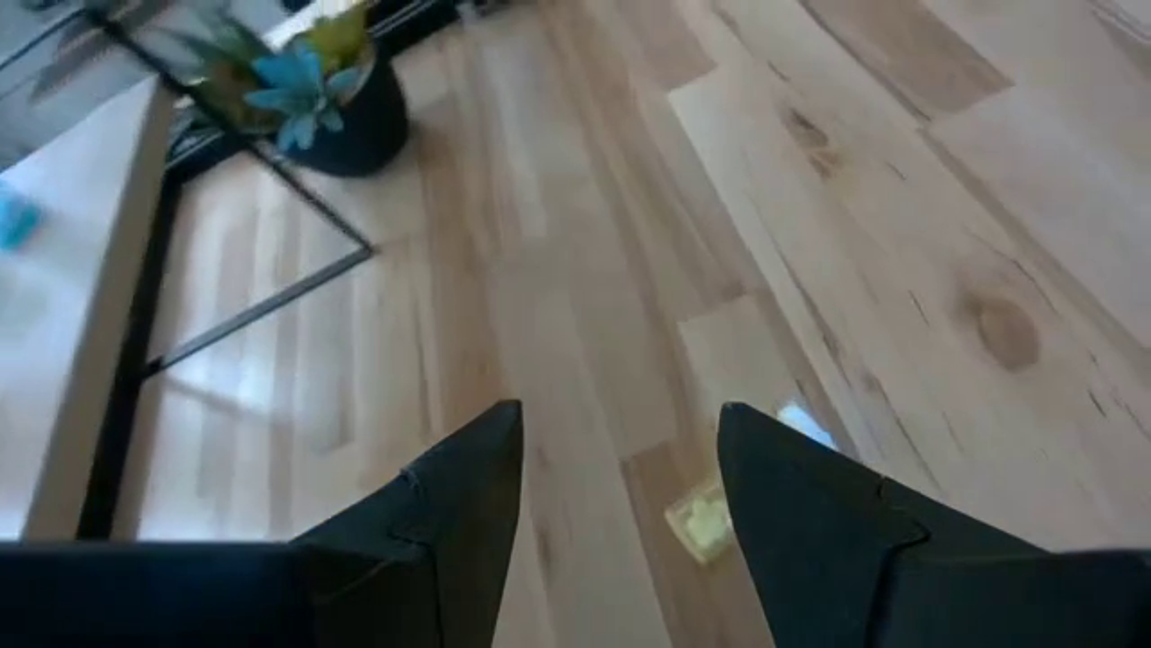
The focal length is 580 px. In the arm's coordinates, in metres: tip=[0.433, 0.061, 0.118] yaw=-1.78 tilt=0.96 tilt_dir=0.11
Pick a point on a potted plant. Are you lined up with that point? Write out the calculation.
Potted plant: pixel (310, 96)
Going straight down, the gripper lands at: (758, 551)
Gap right in the image ≈ -0.205 m
Gap up in the image ≈ 0.257 m
Image right, in the arm's axes = (cos(yaw), sin(yaw)) = (cos(-1.78), sin(-1.78)) = (-0.208, -0.978)
Image up, in the arm's axes = (-sin(yaw), cos(yaw)) = (0.978, -0.208)
Move = gap right × image right + gap up × image up = -0.205 × (-0.208, -0.978) + 0.257 × (0.978, -0.208) = (0.294, 0.147) m
Goal = tip + move = (0.433, 0.061) + (0.294, 0.147) = (0.727, 0.208) m
Length of the move = √(0.294² + 0.147²) = 0.329 m
Lined up (within 0.02 m)? 0.329 ≥ 0.02, so no
